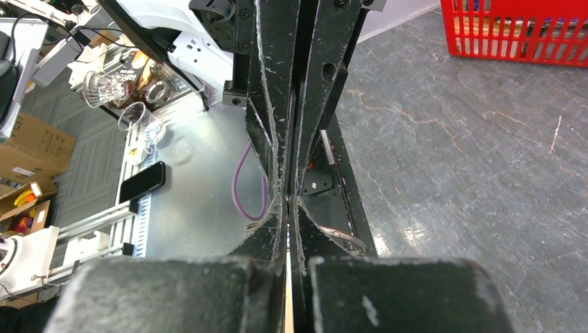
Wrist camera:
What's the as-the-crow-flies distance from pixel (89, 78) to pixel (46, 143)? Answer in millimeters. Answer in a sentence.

Going straight from pixel (89, 78) to pixel (46, 143) covers 2077 mm.

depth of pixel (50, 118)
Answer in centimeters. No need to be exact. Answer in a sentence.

The z-distance from the camera to pixel (50, 118) is 298 cm.

